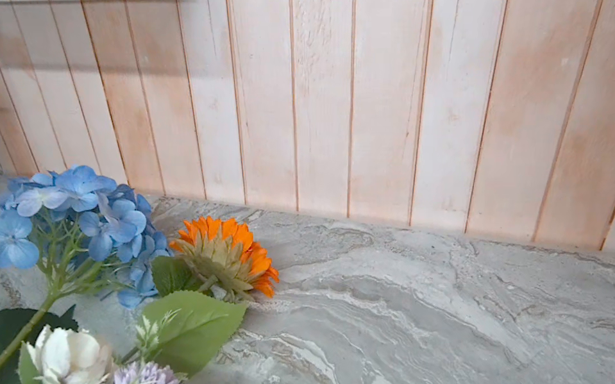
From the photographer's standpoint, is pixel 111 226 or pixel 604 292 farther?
pixel 604 292

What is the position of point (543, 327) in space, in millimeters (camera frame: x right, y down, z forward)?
(199, 110, 369)

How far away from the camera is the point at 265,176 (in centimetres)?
58.1

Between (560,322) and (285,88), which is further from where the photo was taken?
(285,88)

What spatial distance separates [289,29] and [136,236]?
271mm

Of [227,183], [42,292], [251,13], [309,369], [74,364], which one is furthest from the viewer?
[227,183]

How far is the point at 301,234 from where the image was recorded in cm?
50.2

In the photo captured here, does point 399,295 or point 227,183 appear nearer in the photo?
point 399,295

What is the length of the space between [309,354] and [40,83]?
56.1cm

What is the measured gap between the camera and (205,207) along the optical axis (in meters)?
0.562

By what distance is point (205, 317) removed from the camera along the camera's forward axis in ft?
1.112

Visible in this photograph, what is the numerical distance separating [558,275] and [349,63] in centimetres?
29.2

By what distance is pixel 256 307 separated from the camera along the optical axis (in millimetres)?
399

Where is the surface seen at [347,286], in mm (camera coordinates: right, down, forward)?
(38, 89, 421)

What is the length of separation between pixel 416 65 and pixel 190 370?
0.358 metres

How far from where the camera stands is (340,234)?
1.634ft

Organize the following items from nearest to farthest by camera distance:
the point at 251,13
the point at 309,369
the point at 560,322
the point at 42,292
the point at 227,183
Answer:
1. the point at 309,369
2. the point at 560,322
3. the point at 42,292
4. the point at 251,13
5. the point at 227,183

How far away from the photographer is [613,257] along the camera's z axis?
17.64 inches

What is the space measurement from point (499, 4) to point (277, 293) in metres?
0.327

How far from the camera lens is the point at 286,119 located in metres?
0.540

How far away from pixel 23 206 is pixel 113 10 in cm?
31.5

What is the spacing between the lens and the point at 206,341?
0.342m

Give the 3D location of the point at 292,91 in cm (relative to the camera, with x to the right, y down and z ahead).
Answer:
(-2.2, -10.7, 52.3)
